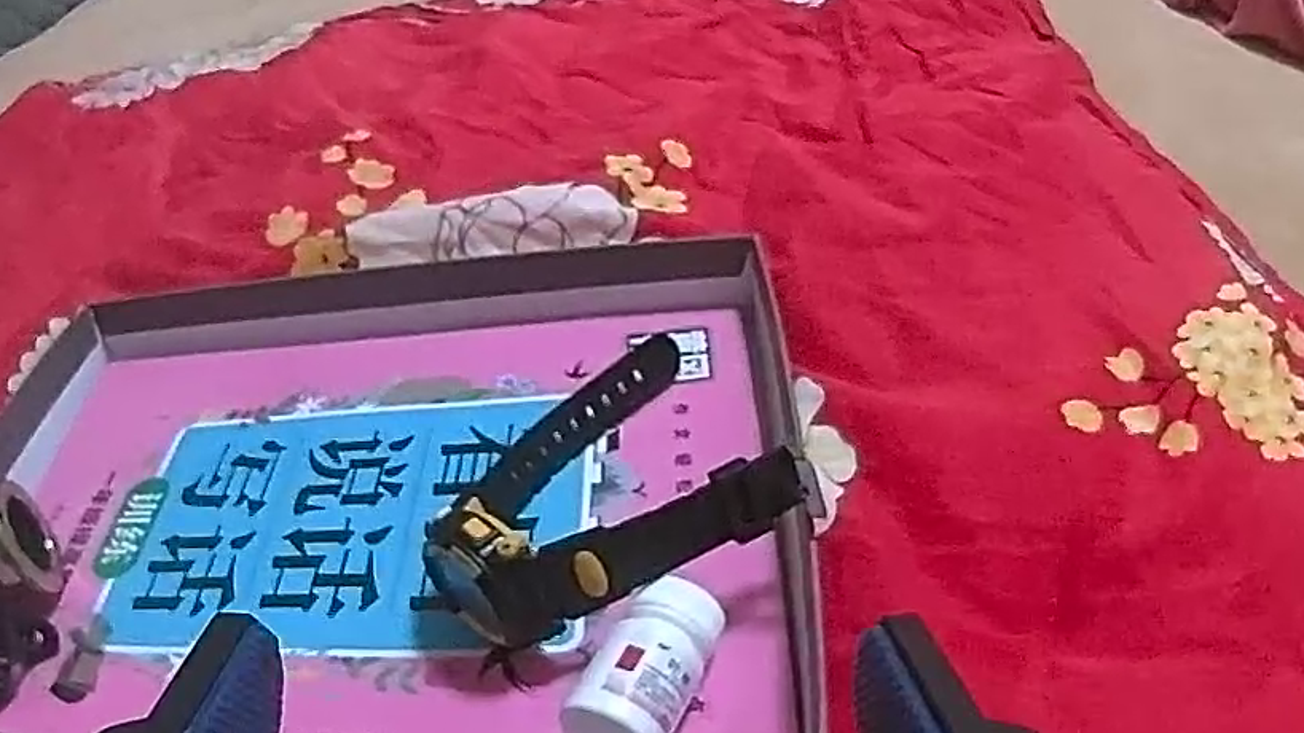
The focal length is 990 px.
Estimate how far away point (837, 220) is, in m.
0.431
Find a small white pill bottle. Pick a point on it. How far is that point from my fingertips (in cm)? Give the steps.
Where the fingertips would meet: pixel (581, 641), depth: about 12.9 cm
Small white pill bottle: pixel (646, 673), depth: about 22.8 cm
Ahead = object depth - fingertip depth = 22.8 - 12.9 = 9.9 cm
Right of the fingertips: about 1.6 cm
Down from the fingertips: about 3.6 cm
Total distance = sqrt(ahead^2 + right^2 + down^2) = sqrt(9.9^2 + 1.6^2 + 3.6^2) = 10.7 cm
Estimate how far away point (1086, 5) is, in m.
0.647
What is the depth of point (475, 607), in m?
0.260
